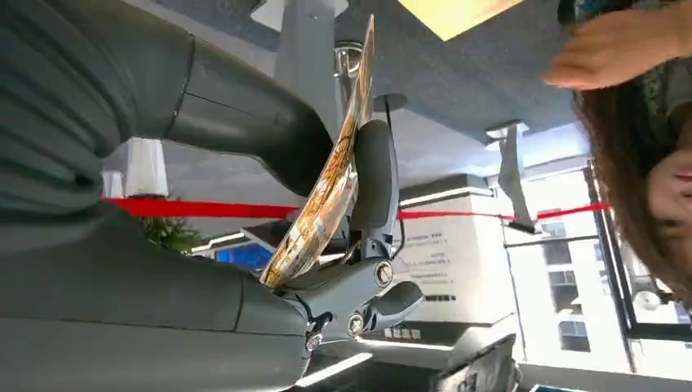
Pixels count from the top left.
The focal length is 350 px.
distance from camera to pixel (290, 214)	4 feet
